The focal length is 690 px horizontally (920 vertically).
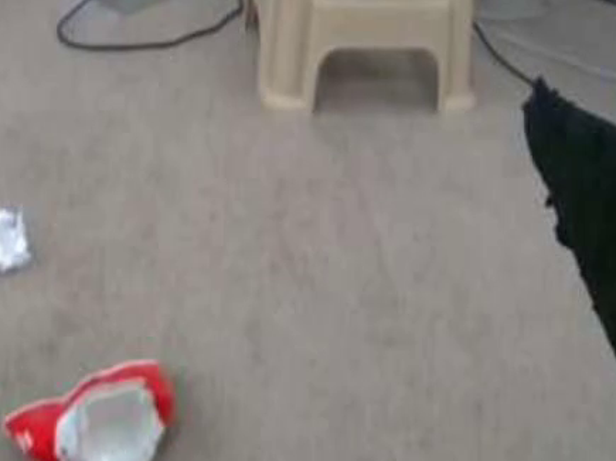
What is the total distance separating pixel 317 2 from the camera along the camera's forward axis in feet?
3.646

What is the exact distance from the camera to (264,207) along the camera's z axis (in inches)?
38.76

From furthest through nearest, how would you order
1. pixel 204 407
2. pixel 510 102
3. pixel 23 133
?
1. pixel 510 102
2. pixel 23 133
3. pixel 204 407

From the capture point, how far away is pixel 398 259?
3.089ft

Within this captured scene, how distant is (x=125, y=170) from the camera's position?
1.012m

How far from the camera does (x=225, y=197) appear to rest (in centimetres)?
99.0

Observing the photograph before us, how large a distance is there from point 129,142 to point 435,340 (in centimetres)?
51.4

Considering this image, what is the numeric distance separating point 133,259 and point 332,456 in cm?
32.1

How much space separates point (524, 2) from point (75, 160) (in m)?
1.110

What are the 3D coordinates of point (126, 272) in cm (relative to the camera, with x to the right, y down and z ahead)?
(-22.8, 4.0, 85.6)

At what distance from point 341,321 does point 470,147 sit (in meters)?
0.417

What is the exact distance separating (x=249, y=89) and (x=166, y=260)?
40.7cm

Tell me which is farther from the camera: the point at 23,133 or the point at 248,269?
the point at 23,133

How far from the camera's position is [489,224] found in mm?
1020

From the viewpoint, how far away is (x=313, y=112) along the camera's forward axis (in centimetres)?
118.2

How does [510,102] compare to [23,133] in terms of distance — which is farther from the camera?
[510,102]

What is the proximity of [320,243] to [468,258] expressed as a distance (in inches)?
7.53

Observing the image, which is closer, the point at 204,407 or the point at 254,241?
the point at 204,407

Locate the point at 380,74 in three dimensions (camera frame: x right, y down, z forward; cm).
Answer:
(13.1, -22.0, 130.6)

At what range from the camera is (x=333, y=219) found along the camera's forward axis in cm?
98.3

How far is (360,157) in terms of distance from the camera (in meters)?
1.099

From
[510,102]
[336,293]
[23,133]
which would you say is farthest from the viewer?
[510,102]

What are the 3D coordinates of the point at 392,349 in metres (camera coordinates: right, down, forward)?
(0.092, 0.099, 0.828)
